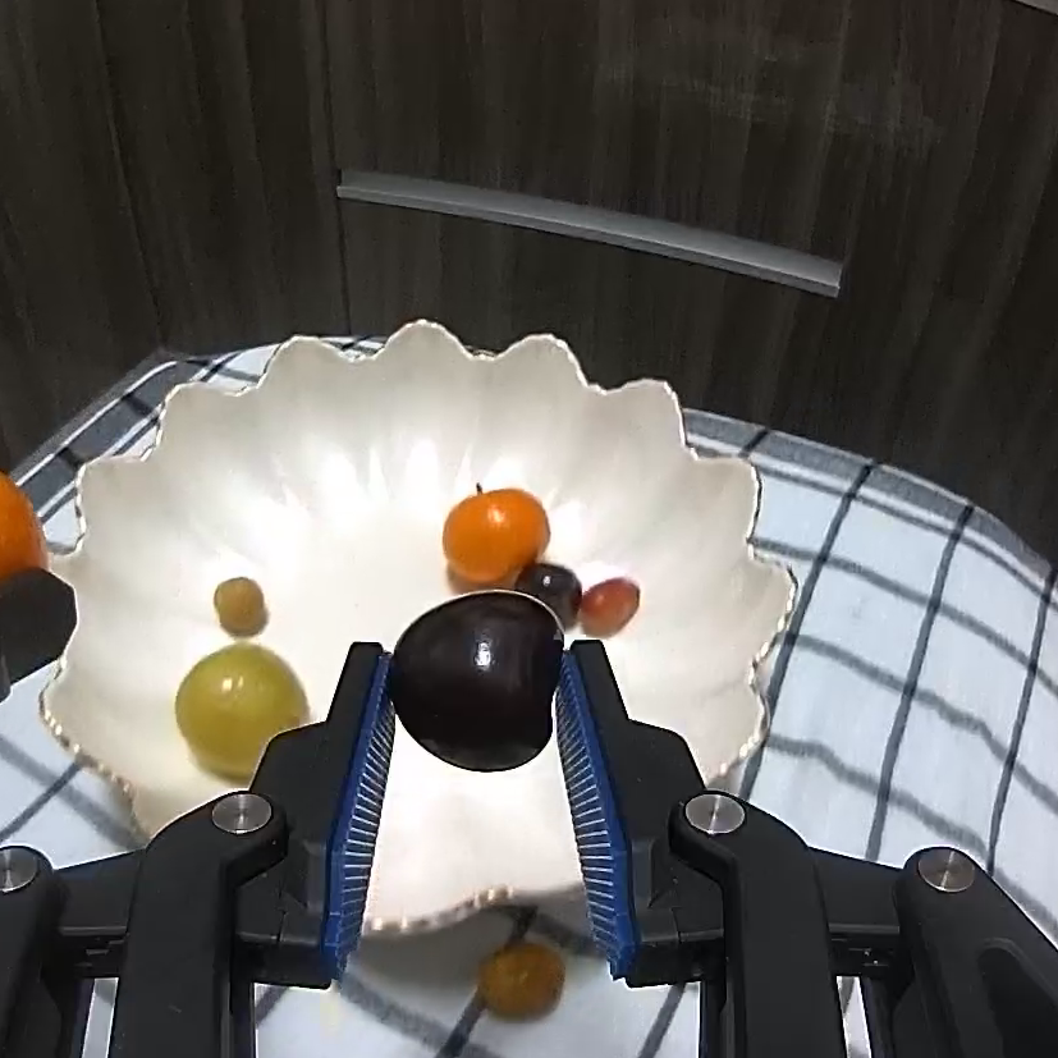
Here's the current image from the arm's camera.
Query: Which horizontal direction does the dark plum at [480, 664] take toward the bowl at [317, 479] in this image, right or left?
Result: left
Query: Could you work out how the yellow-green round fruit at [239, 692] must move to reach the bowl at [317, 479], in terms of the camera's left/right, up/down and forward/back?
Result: 0.3 centimeters right, 6.9 centimeters up and 13.0 centimeters forward
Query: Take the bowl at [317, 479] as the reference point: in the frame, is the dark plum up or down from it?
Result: down
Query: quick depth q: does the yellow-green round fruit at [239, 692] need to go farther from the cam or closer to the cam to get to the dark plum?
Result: closer
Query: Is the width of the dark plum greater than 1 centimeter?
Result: yes
